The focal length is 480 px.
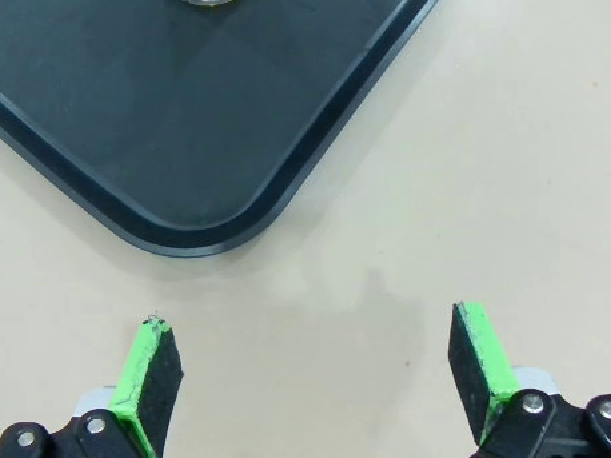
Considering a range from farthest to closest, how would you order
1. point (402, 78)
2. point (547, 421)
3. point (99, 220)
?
point (402, 78) > point (99, 220) > point (547, 421)

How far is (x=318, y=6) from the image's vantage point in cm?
26.6

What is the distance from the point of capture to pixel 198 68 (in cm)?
25.3

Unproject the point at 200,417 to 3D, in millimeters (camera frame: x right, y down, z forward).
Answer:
(-55, 98, 236)

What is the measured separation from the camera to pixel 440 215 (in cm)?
26.1

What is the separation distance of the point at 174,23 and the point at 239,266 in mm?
144

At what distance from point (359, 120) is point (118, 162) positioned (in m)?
0.134

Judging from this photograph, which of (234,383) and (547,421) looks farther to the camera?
(234,383)

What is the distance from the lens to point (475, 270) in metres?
0.259

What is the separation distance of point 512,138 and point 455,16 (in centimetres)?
8.7

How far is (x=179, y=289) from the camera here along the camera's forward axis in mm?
244

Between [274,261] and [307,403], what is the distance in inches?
3.03

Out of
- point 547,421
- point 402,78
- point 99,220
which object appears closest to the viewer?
point 547,421

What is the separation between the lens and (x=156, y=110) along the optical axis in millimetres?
249

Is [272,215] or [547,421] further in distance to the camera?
[272,215]

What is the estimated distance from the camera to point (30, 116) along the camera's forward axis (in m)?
0.241

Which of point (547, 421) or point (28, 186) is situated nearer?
point (547, 421)

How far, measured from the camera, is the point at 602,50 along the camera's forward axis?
289 millimetres

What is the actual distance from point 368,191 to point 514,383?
0.172 m

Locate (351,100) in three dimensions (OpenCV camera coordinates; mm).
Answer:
(25, -69, 256)

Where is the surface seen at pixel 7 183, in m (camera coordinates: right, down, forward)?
(-0.171, -0.025, 0.241)

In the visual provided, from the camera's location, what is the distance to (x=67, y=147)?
0.242m

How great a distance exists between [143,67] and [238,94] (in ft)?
0.187
